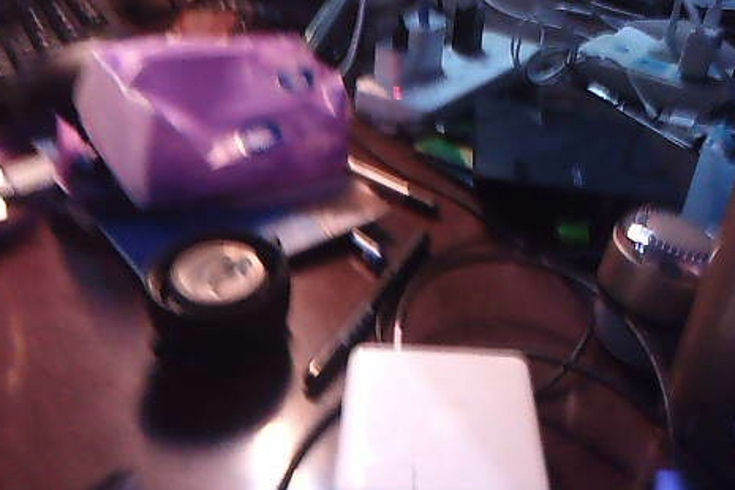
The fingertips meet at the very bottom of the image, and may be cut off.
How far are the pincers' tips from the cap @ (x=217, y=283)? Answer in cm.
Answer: 26.1
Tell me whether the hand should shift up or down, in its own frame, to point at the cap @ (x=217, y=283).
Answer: down
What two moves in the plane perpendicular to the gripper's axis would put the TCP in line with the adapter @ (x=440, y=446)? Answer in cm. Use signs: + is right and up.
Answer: -0.5, -14.3
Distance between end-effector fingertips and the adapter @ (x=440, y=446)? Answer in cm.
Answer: 18.9
